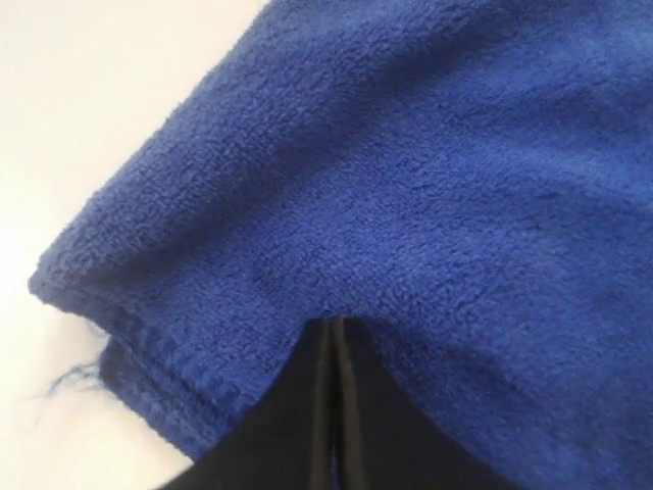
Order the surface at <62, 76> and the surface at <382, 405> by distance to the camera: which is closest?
surface at <382, 405>
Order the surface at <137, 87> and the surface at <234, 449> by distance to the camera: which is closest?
surface at <234, 449>
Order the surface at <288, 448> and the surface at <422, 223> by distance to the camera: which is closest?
surface at <288, 448>
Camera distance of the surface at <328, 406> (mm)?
85
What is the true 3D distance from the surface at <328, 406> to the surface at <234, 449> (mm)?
21
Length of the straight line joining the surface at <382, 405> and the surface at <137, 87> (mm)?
117
